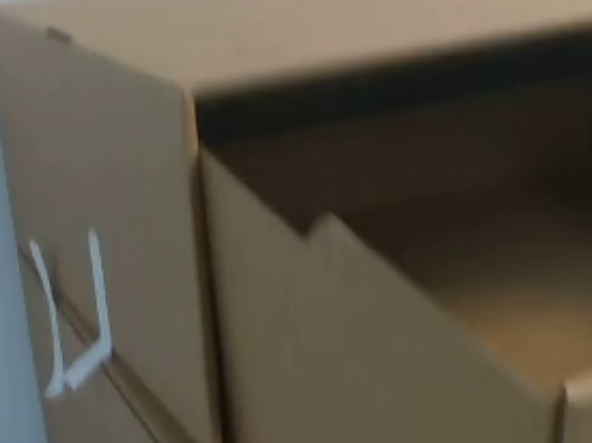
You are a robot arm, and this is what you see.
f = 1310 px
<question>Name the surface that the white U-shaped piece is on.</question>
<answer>The side of the brown cardboard box</answer>
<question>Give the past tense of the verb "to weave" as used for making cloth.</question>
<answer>Wove</answer>
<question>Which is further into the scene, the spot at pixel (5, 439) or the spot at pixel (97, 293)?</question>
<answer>The spot at pixel (5, 439).</answer>
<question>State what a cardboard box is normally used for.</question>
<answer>Storing or shipping things</answer>
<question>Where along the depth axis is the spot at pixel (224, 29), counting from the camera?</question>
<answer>Roughly 479 mm.</answer>
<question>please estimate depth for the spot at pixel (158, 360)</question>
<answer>Roughly 470 mm.</answer>
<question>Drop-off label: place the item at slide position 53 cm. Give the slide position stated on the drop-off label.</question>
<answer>The slide position is 53 cm.</answer>
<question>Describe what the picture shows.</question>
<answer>A close, slightly blurry view of a brown cardboard box with an open, shadowy interior on the right and a white U-shaped piece on its left side.</answer>
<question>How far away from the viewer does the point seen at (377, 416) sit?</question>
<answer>Roughly 321 mm.</answer>
